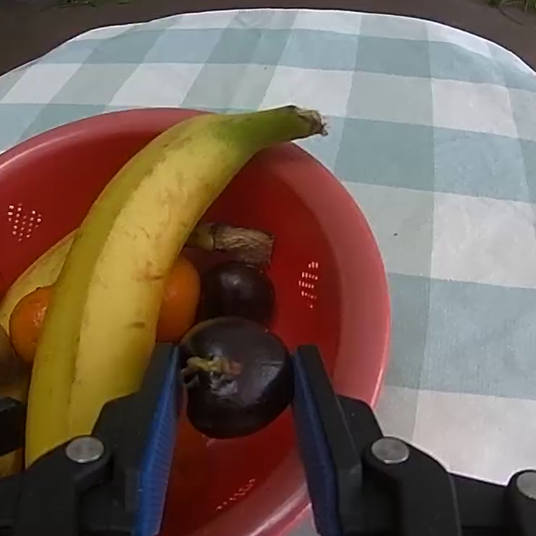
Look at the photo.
<question>Measure the width of the dark purple fruit seen at (238,371) from the image.
A. 5.3 cm
B. 2.5 cm</question>
<answer>B</answer>
<question>Now find how far the orange seen at (25,314) is from the dark purple fruit seen at (238,371).
A. 8.8 cm
B. 4.4 cm</question>
<answer>A</answer>
<question>Which is further off, the orange seen at (25,314) or the bowl seen at (207,500)?
A. the bowl
B. the orange</question>
<answer>B</answer>
